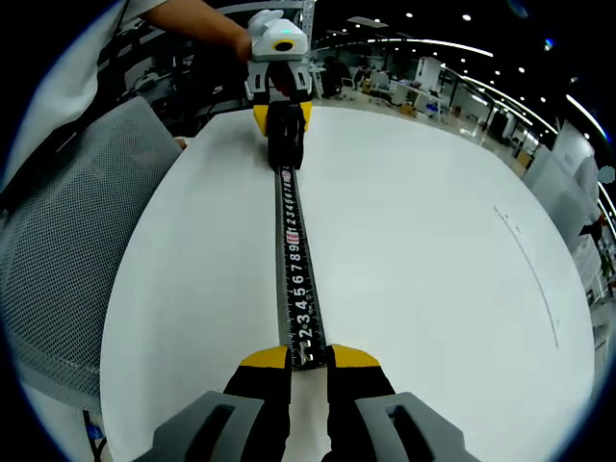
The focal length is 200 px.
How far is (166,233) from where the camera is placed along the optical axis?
181mm

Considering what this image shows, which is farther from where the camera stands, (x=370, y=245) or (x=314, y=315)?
(x=370, y=245)

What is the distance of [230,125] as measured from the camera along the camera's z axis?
40.0 cm

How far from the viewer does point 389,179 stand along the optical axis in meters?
0.267

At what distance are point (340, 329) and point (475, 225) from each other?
240 mm

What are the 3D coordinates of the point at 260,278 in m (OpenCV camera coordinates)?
(-0.040, 0.027, 0.159)

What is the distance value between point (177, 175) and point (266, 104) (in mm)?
177

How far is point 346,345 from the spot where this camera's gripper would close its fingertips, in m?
0.025

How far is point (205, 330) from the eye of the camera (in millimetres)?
129

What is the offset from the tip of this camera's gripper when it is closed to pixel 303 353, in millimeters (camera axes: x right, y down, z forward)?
(-8, 4, -15)

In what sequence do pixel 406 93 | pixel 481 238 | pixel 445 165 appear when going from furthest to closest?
pixel 406 93, pixel 445 165, pixel 481 238

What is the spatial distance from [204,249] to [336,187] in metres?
0.169

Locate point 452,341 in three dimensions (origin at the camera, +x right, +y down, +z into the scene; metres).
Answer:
(0.123, 0.083, 0.130)

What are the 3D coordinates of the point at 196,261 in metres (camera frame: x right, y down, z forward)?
(-0.102, 0.015, 0.163)

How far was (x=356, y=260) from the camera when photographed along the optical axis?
174mm

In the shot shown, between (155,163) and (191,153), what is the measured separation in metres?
0.076

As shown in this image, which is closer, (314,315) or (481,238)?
(314,315)

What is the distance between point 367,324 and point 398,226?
113mm

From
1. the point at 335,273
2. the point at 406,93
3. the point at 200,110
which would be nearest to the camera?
the point at 335,273

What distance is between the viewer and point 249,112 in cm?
46.5

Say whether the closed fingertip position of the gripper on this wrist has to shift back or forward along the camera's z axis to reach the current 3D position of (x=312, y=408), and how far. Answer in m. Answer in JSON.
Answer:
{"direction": "back", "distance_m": 0.022}

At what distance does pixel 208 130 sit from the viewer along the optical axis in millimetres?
388

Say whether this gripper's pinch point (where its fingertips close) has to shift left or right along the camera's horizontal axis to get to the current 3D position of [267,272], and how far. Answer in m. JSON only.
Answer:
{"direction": "left", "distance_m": 0.039}

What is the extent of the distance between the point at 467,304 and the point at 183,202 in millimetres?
337

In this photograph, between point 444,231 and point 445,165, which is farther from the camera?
point 445,165

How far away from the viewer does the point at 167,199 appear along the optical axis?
22.0 centimetres

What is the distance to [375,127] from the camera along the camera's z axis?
432mm
